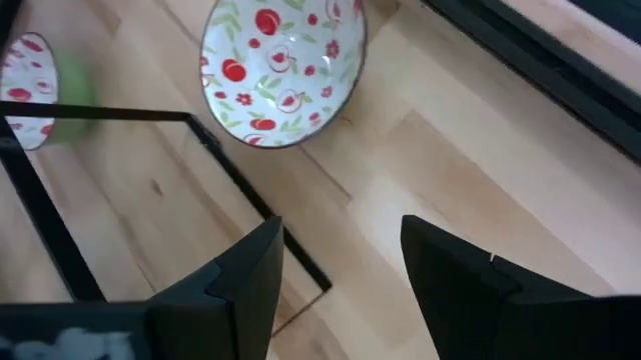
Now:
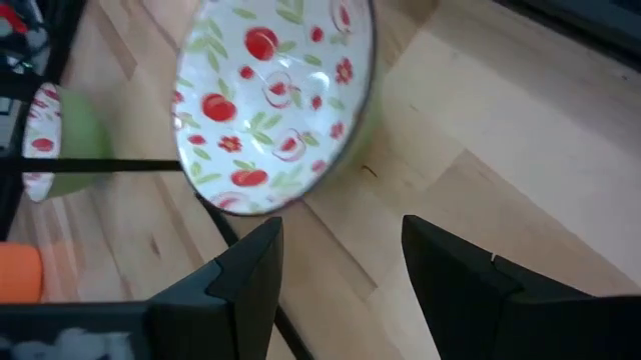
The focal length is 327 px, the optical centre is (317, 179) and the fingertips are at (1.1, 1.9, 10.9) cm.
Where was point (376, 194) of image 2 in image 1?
[352, 137]
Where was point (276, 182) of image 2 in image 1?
[283, 127]
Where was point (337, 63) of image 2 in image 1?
[327, 42]
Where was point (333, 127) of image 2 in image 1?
[323, 89]
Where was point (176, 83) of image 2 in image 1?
[203, 50]
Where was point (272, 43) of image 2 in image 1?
[276, 22]
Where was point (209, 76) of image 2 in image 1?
[227, 45]
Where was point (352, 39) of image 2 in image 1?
[340, 27]
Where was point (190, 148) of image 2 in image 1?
[217, 101]
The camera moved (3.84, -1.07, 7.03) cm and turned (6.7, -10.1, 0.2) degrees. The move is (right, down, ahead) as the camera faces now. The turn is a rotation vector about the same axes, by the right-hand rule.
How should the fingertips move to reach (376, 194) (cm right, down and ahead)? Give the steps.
Match in image 1: (352, 137)
Lens distortion: small
Corrected for the turn = (352, 137) rotated by (-6.7, 10.1, -0.2) degrees = (411, 175)
Shift in x = 411 - 376 = 35 px
Pixels from centre = 411 - 317 = 94 px
Depth = (focal length * move right - pixels from centre * move ahead) / shift = (327 * 3.84 - 94 * 7.03) / 35 = (1255.68 - 660.82) / 35 = 594.86 / 35 = 17.0 cm
Right of the camera = (x - centre x) * depth / focal length = (376 - 317) * 17.0 / 327 = 3.1 cm
Down from the camera = (y - centre y) * depth / focal length = (194 - 179) * 17.0 / 327 = 0.8 cm
Offset = (right, down, depth) - fingertips = (3.1, 0.8, 17.0) - (1.1, 1.9, 10.9) = (2.0, -1.1, 6.1) cm
Between the fingers? no
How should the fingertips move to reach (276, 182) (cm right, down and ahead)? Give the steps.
Match in image 1: (283, 127)
Lens distortion: small
Corrected for the turn = (283, 127) rotated by (-6.7, 10.1, -0.2) degrees = (341, 166)
Shift in x = 341 - 276 = 65 px
Pixels from centre = 341 - 317 = 24 px
Depth = (focal length * move right - pixels from centre * move ahead) / shift = (327 * 3.84 - 24 * 7.03) / 65 = (1255.68 - 168.72) / 65 = 1086.96 / 65 = 16.7 cm
Right of the camera = (x - centre x) * depth / focal length = (276 - 317) * 16.7 / 327 = -2.1 cm
Down from the camera = (y - centre y) * depth / focal length = (182 - 179) * 16.7 / 327 = 0.2 cm
Offset = (right, down, depth) - fingertips = (-2.1, 0.2, 16.7) - (1.1, 1.9, 10.9) = (-3.2, -1.7, 5.8) cm
Between the fingers? no
